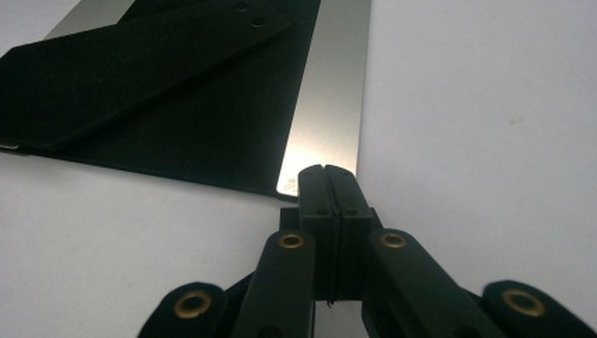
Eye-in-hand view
Q1. Estimate the distance between the camera and the point at (504, 19). Reply in plain English.
A1. 18.5 centimetres.

Q2. From the camera's point of view, which is nearer: the point at (355, 14) or the point at (148, 279)? Reply in plain English.
A2. The point at (148, 279) is closer to the camera.

Q3. what is distance of the point at (449, 196) to the camera
Reply in plain English.
A3. Roughly 12.0 centimetres from the viewpoint.

Q4. Could you work out the distance between the point at (397, 147) and the point at (355, 14)? Reply in plain English.
A4. My estimate is 9.2 centimetres.

Q5. So how far away from us is the point at (300, 211) in this picture? Reply in plain English.
A5. The point at (300, 211) sits about 7.6 centimetres away.

Q6. What distance is the point at (496, 34) from the camera at? Reply in plain English.
A6. The point at (496, 34) sits about 17.7 centimetres away.

Q7. How far is the point at (397, 147) from me, looking through this camera? Reply in plain English.
A7. I'd say 13.2 centimetres.

Q8. Distance, the point at (300, 211) to the point at (449, 196)? Reply in plain English.
A8. About 7.4 centimetres.

